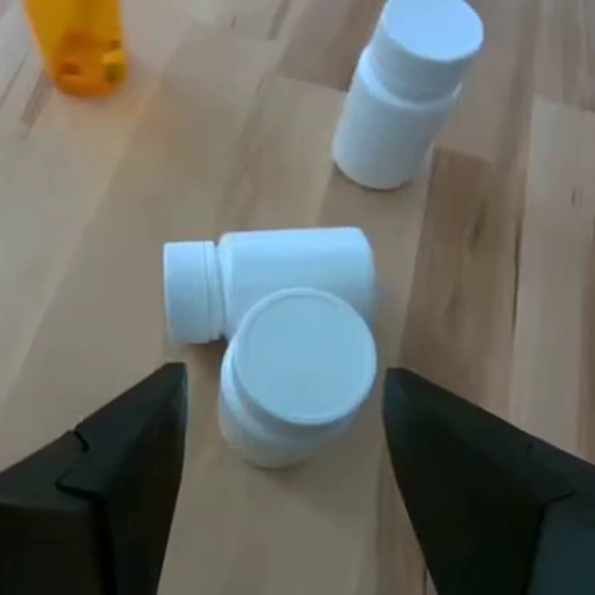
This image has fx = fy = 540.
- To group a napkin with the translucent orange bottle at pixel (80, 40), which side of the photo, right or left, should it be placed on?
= left
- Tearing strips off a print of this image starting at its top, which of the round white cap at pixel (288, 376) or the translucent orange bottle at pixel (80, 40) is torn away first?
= the translucent orange bottle
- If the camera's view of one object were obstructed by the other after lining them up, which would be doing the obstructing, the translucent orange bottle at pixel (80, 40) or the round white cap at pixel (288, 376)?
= the round white cap
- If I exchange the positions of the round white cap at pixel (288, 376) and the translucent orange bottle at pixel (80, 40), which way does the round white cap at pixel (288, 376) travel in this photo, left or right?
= left
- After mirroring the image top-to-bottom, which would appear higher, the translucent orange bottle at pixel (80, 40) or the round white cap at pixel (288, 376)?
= the round white cap
